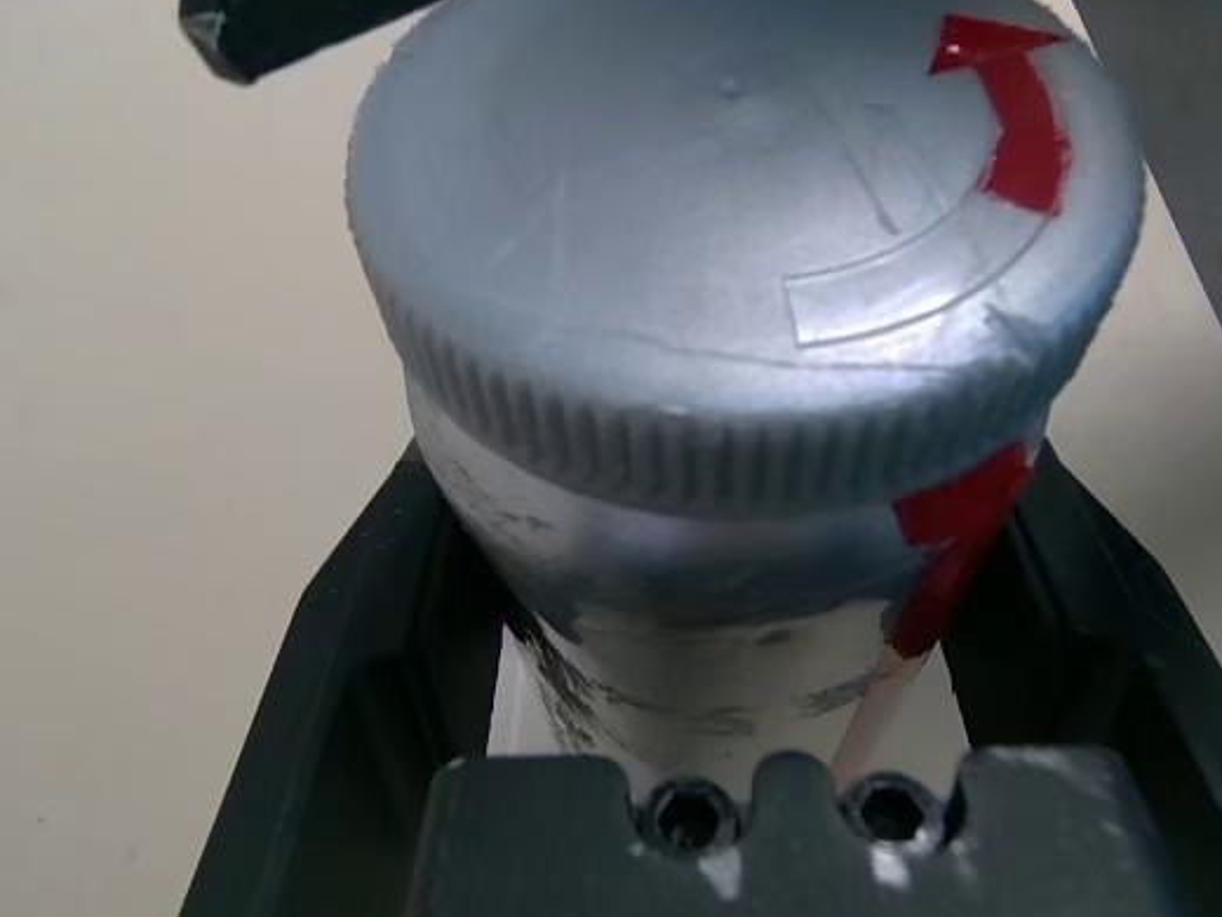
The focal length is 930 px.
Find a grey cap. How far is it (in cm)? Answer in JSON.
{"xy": [746, 215], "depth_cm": 6.8}
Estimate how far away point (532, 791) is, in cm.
6.7
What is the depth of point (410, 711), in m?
0.089
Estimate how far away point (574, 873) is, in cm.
6.1
